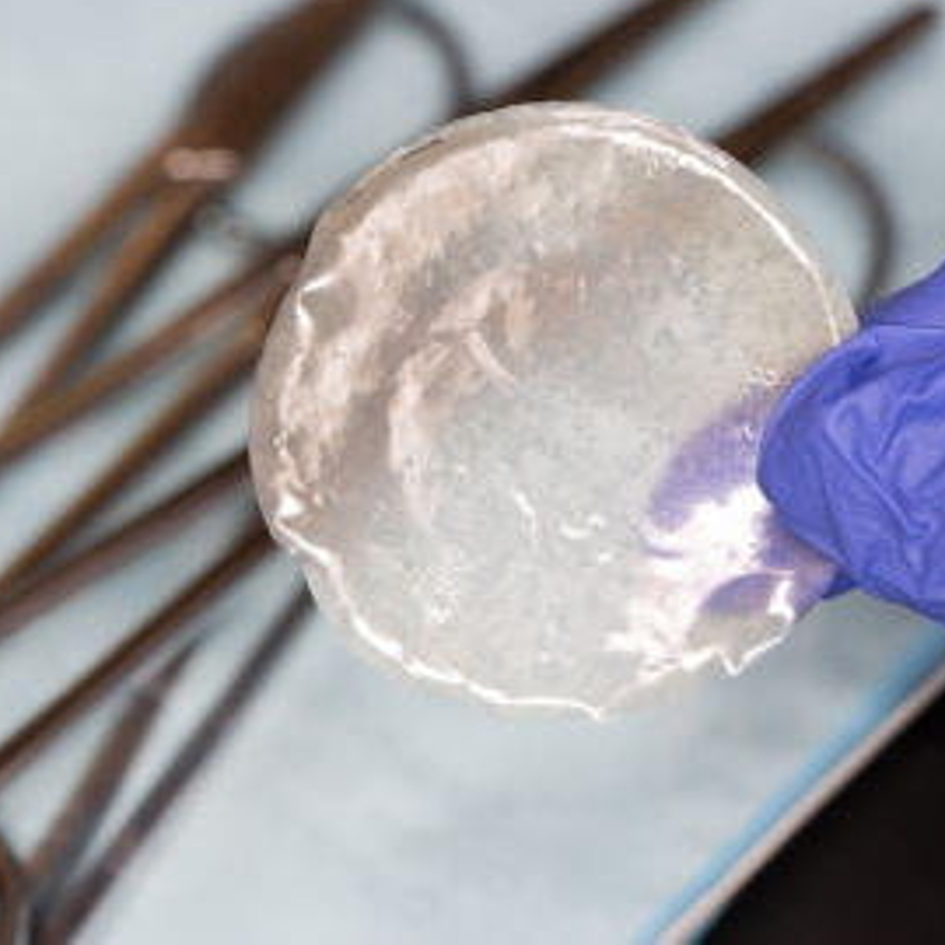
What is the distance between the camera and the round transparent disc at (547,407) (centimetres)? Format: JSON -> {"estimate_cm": 22.6}
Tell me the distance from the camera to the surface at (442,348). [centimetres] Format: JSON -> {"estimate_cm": 22.5}
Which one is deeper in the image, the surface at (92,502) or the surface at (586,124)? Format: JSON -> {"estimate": "surface at (92,502)"}
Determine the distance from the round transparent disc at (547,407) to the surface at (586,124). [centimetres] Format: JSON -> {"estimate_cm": 2.4}
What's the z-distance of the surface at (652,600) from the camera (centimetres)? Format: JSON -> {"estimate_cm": 22.7}
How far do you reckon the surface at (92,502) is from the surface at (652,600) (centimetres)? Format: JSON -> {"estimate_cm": 6.2}
